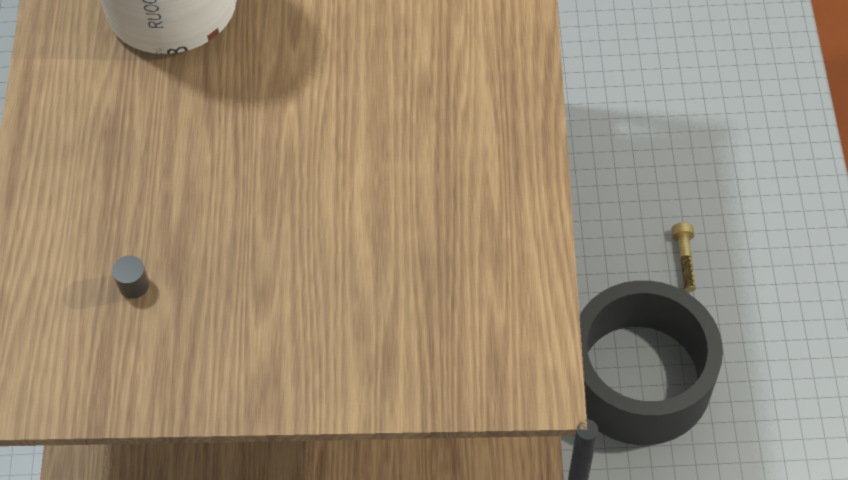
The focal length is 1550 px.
Which is at a greater distance from the camera, the bolt at 683,240 or the cap at 130,276? Answer: Of the pair the bolt at 683,240 and the cap at 130,276, the one farther out is the bolt.
Report the point-to-point distance between the cap at 130,276 and the bolt at 683,240. Give it in centimetres. Answer: The distance from the cap at 130,276 to the bolt at 683,240 is 47.0 cm.
Depth to the spot at 90,253, please. Give it in centimetres. Answer: Seen from the camera, the spot at 90,253 lies at a depth of 73.4 cm.
What's the distance from my viewpoint to the spot at 69,466 in centimetres? Answer: Seen from the camera, the spot at 69,466 lies at a depth of 83.6 cm.
what depth is the spot at 5,23 at
Give it in centimetres. Answer: Seen from the camera, the spot at 5,23 lies at a depth of 118.0 cm.
